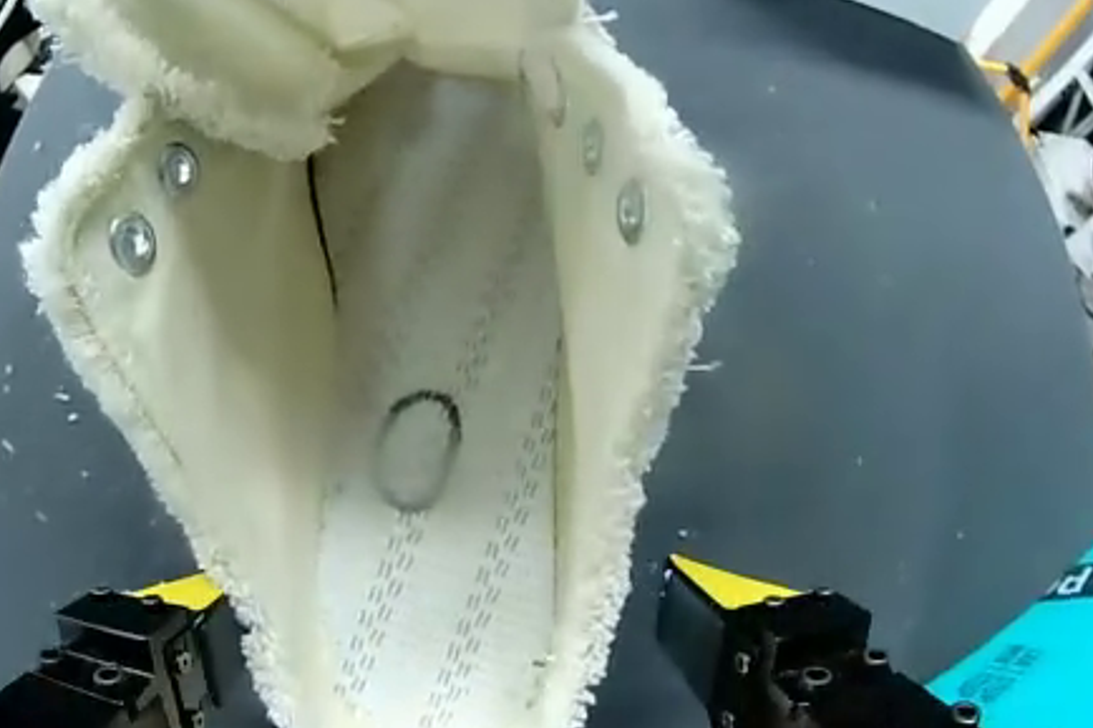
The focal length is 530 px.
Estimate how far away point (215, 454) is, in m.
0.093
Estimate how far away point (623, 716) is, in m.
0.132
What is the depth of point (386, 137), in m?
0.170
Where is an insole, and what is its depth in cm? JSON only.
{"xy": [434, 590], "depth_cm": 13.2}
